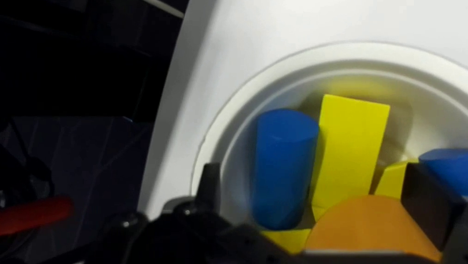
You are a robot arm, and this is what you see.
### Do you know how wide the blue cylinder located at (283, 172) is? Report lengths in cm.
2.9 cm

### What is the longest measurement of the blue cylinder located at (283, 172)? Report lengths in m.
0.062 m

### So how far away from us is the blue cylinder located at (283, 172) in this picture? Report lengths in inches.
6.4 in

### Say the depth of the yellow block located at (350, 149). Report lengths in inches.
6.5 in

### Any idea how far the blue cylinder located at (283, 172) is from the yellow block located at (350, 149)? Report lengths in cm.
3.5 cm

